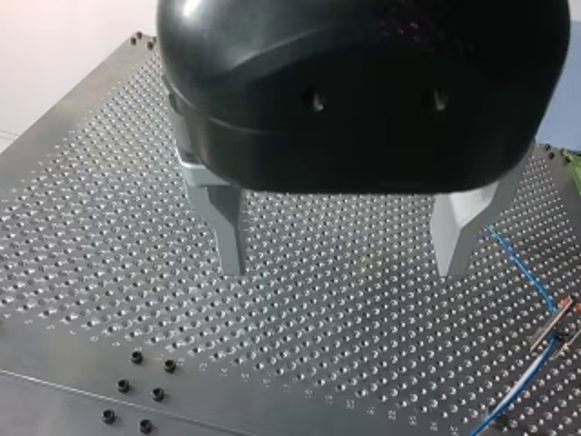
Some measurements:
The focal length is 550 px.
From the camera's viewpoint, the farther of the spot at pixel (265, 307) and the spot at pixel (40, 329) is the spot at pixel (265, 307).
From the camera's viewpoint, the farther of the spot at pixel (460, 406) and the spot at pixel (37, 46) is the spot at pixel (37, 46).
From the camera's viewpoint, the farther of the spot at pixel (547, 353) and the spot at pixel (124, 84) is the spot at pixel (124, 84).
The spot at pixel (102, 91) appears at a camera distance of 33.0 inches.
